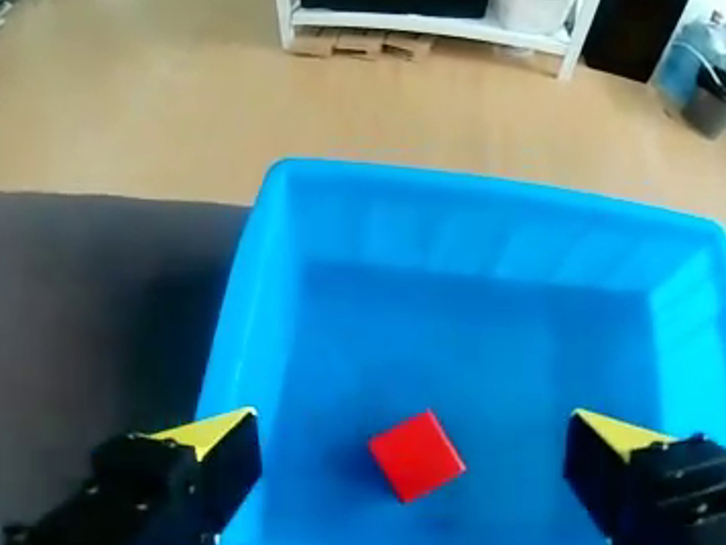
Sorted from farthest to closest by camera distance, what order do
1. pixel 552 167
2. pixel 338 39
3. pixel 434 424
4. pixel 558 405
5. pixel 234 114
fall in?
pixel 338 39
pixel 234 114
pixel 552 167
pixel 558 405
pixel 434 424

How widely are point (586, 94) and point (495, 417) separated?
154.8cm

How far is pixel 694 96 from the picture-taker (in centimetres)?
119.0

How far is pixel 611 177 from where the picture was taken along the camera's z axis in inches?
45.23

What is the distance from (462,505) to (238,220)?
20.1 cm

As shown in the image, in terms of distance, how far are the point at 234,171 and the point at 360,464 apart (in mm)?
1141

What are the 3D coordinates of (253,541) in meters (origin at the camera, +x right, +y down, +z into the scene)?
(-0.052, 0.119, 0.159)

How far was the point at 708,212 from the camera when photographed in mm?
1097

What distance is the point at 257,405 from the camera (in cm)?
16.5

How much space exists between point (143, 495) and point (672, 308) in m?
0.25

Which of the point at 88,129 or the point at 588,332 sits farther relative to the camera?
the point at 88,129

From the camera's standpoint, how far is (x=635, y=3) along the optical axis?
106.8 centimetres

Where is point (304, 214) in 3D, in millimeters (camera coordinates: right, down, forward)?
(-27, -26, 192)

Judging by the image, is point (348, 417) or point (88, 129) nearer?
point (348, 417)

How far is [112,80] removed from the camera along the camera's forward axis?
143.3cm

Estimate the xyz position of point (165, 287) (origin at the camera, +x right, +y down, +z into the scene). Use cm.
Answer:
(-11.7, 1.0, 23.4)

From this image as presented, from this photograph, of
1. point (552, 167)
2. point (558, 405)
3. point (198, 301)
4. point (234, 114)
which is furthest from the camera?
point (234, 114)

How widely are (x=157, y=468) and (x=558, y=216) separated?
0.571 feet

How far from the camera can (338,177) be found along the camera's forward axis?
0.17 m

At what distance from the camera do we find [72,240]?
0.823ft

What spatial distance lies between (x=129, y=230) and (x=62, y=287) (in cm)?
6.2

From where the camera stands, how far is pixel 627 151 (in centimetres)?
120.3
